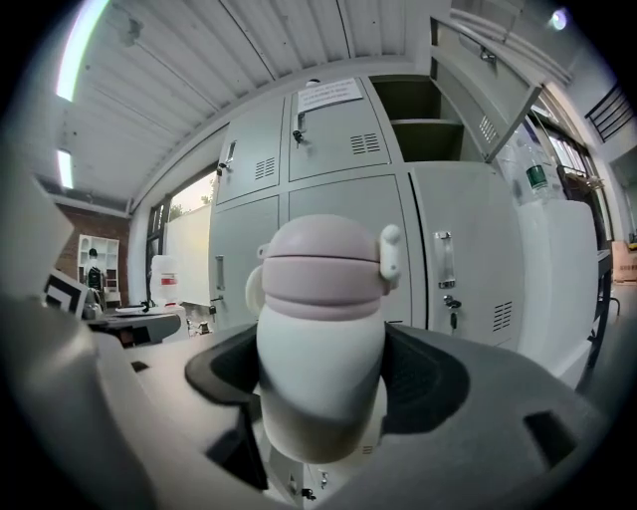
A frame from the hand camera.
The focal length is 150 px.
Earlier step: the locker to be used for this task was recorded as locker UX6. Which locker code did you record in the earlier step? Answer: The recorded locker code was UX6.
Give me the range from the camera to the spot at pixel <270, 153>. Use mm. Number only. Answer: 400
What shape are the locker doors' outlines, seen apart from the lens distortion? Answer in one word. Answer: Rectangular
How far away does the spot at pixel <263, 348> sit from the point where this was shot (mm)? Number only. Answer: 61
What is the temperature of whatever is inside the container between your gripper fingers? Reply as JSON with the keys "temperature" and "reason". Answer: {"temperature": null, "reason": "A photo can't show how hot or cold the contents are."}
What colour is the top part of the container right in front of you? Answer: It is a pale, dusty pink.
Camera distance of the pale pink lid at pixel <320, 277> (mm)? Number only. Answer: 53
